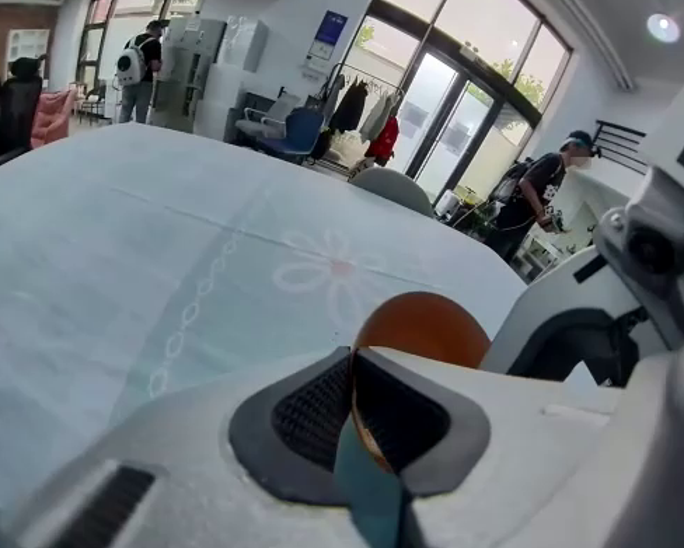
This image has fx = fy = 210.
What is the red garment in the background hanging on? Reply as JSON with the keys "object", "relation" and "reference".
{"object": "red garment", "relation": "hanging on", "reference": "clothes rack"}

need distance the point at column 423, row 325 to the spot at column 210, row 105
About 3322 mm.

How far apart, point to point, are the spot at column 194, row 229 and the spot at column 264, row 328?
About 139 mm.

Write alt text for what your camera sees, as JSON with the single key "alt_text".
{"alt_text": "Wide-angle view from a gripper over a pale covered table, with two people wearing backpacks standing in a bright room with large windows."}

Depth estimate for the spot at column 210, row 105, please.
About 1953 mm.

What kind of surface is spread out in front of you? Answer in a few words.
A table with a pale, flower-patterned cloth

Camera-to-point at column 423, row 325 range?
About 145 mm.

